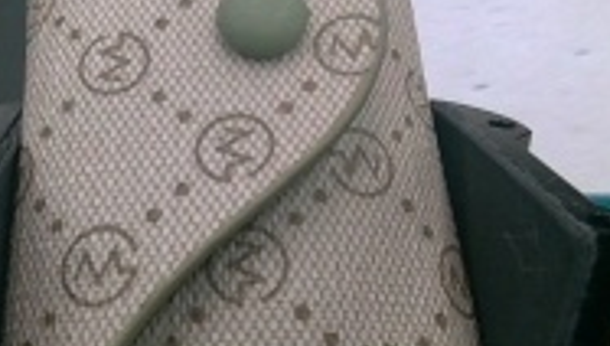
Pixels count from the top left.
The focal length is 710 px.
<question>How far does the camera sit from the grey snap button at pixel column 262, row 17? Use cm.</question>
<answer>7.4cm</answer>
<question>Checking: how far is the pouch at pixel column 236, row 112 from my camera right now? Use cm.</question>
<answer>7.3cm</answer>
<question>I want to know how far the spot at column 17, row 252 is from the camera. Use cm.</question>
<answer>7.5cm</answer>
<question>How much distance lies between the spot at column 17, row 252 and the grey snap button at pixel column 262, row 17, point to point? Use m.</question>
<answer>0.037m</answer>
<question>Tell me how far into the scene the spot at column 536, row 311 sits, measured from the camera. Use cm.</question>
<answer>8.1cm</answer>
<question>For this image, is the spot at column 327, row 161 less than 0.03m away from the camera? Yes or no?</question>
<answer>no</answer>
